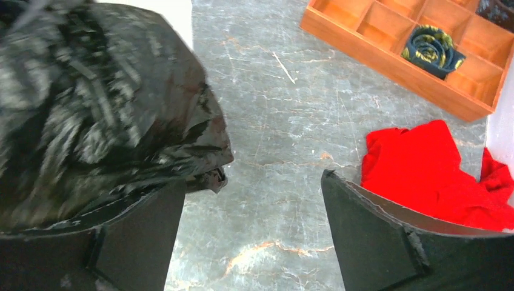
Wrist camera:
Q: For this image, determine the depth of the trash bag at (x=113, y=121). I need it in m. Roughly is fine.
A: About 0.09 m.
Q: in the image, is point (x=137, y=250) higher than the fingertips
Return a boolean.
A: False.
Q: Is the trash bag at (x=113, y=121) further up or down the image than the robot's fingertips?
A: Up.
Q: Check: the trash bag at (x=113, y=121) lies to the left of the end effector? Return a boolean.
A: True
